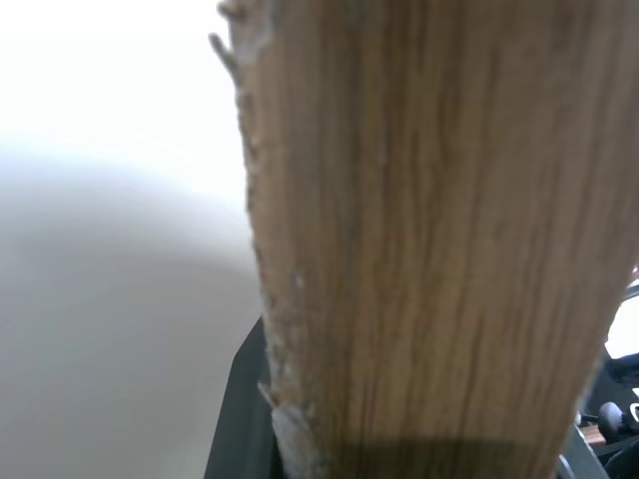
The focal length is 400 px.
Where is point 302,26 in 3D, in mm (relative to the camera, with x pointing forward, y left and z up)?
(39, 2, 22)

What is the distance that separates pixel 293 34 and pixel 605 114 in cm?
3.3

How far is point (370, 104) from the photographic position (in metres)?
0.04

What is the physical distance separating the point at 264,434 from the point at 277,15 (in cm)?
5.5

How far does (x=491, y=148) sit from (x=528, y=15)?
0.01m

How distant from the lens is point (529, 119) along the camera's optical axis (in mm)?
41

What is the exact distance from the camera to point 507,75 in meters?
0.04

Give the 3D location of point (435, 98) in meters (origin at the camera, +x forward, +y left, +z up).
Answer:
(0.041, -0.012, 0.015)

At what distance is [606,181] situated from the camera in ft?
0.14

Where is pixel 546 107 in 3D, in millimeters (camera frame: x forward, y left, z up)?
(41, -24, 14)

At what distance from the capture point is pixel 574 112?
0.04 meters

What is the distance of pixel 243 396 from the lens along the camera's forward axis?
0.203 feet

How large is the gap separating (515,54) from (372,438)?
51mm

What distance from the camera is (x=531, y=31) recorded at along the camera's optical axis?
3.8 cm

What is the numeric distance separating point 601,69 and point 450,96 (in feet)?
0.05

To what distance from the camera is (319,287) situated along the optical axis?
49mm

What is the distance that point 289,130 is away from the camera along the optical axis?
44 millimetres
